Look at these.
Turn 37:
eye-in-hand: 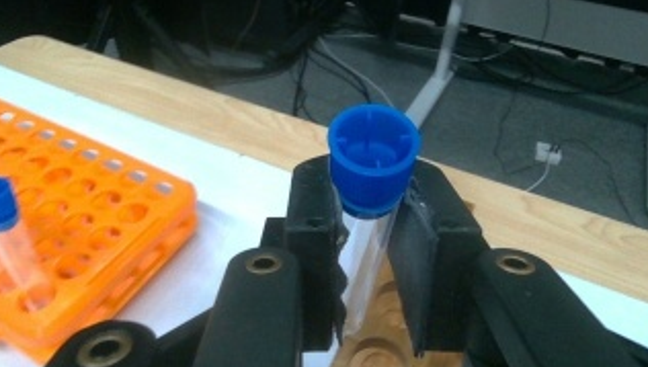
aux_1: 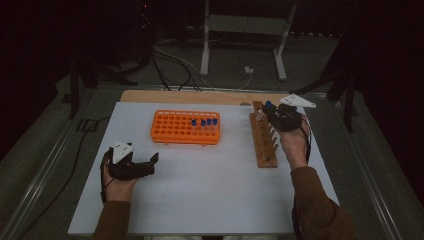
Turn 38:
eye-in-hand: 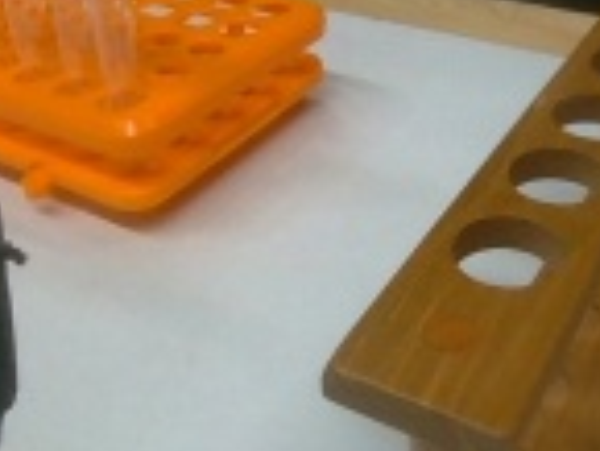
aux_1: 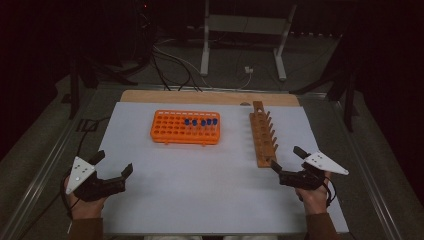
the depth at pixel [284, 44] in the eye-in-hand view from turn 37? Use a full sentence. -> Looking through the camera, pixel [284, 44] in the eye-in-hand view from turn 37 is about 1659 mm away.
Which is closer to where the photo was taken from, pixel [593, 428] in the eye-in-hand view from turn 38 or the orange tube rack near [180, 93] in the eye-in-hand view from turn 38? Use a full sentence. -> Comparing how far pixel [593, 428] in the eye-in-hand view from turn 38 and the orange tube rack near [180, 93] in the eye-in-hand view from turn 38 are from the camera, the nearer is pixel [593, 428] in the eye-in-hand view from turn 38.
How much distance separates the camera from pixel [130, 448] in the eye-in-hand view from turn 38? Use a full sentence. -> The estimated depth of pixel [130, 448] in the eye-in-hand view from turn 38 from the camera is 258 mm.
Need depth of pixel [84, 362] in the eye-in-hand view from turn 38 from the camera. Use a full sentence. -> Along the camera's viewing axis, pixel [84, 362] in the eye-in-hand view from turn 38 is 288 mm out.
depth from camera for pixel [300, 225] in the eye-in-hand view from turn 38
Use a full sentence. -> The scene depth at pixel [300, 225] in the eye-in-hand view from turn 38 is 335 mm.
